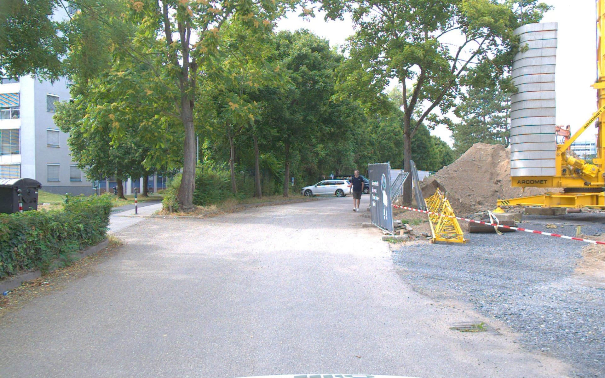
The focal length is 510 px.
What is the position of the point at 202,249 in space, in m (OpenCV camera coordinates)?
(-2.30, 1.33, 11.19)

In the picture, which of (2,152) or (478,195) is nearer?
(478,195)

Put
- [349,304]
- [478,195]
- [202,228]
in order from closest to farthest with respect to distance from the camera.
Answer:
[349,304], [202,228], [478,195]

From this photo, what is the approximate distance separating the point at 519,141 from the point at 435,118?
753 centimetres

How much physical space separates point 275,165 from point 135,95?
22624 millimetres

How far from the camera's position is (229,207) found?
23.6 metres

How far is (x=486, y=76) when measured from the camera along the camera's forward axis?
17743mm

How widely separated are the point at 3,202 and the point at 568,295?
51.7 feet

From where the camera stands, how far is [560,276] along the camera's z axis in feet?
28.8

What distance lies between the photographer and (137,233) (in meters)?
14.4

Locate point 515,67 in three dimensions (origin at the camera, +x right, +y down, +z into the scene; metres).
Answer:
(7.46, -4.05, 18.24)

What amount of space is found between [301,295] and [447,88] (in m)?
15.3

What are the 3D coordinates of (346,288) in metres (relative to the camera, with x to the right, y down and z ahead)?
(0.58, 1.44, 7.52)

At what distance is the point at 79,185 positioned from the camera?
50.1m

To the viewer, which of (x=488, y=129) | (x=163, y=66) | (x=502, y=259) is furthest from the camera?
(x=488, y=129)

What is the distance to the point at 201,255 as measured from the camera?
10344 mm

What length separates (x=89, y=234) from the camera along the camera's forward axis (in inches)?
398

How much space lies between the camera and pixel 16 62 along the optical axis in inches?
335

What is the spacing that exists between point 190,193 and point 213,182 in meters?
4.18

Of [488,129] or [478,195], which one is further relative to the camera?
[488,129]

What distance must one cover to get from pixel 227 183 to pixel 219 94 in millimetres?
5439

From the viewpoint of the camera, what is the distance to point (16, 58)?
27.4ft

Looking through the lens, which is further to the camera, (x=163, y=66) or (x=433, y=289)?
(x=163, y=66)
